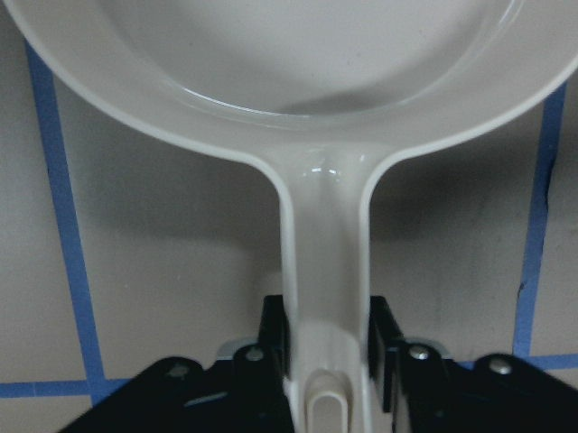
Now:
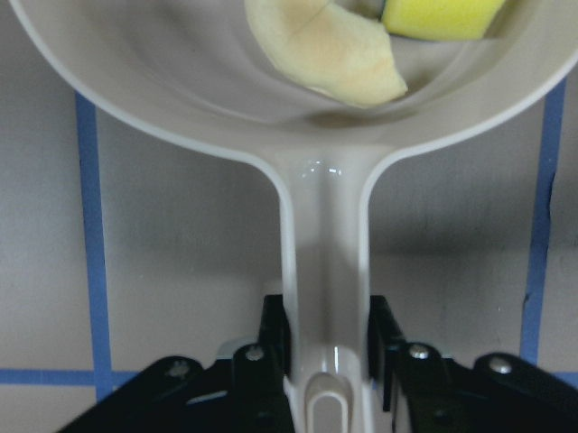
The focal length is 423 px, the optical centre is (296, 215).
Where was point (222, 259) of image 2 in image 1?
[209, 264]
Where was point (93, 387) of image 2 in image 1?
[88, 396]
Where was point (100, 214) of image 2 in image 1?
[75, 225]
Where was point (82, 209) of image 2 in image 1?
[55, 221]
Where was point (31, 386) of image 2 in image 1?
[24, 398]
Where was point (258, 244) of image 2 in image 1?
[246, 247]
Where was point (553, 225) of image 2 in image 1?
[550, 213]
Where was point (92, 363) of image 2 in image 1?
[84, 373]
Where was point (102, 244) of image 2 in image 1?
[81, 256]
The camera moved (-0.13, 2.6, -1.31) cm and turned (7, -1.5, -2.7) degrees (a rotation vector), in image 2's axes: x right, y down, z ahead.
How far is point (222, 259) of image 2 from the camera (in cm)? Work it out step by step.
Same point in image 1: (209, 264)
Lens distortion: small
With the camera's turn undone = (209, 264) rotated by (-7, 1.5, 2.7) degrees = (215, 313)
Shift in y = 313 − 259 = 54 px
Pixels from centre = 313 − 215 = 98 px
Depth = (focal length × move down − pixels from centre × move ahead) ÷ shift = (423 × 2.6 − 98 × (-1.31)) ÷ 54 = (1099.8 − (-128.38)) ÷ 54 = 1228.18 ÷ 54 = 22.7 cm
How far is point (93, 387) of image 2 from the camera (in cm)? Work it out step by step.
Same point in image 1: (88, 396)
Lens distortion: small
With the camera's turn undone = (88, 396) rotated by (-7, 1.5, 2.7) degrees = (80, 447)
Shift in y = 447 − 387 = 60 px
Pixels from centre = 447 − 215 = 232 px
Depth = (focal length × move down − pixels from centre × move ahead) ÷ shift = (423 × 2.6 − 232 × (-1.31)) ÷ 60 = (1099.8 − (-303.92)) ÷ 60 = 1403.72 ÷ 60 = 23.4 cm
